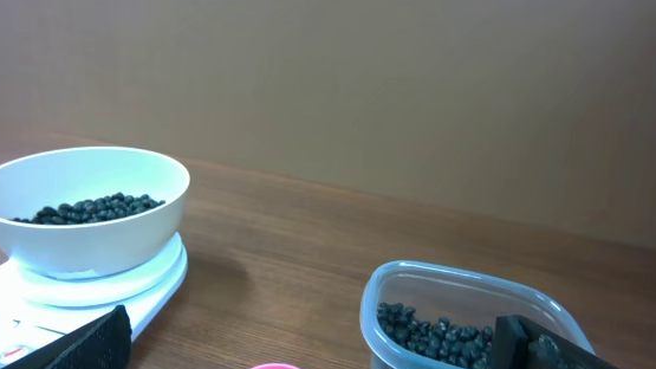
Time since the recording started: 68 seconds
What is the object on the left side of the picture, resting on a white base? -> It is a white bowl with small dark bean-like pieces in it.
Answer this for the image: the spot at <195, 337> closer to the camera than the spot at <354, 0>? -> yes
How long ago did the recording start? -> 68 seconds ago
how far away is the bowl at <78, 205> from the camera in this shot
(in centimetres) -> 38.3
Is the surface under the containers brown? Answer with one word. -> Yes
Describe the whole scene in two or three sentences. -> Two containers holding small dark bean-like pieces sit on a brown wooden surface in front of a plain wall. One is a white bowl raised on a white base, and the other is a clear plastic tub. Black gripper fingers and the edge of something pink show along the bottom of the picture.
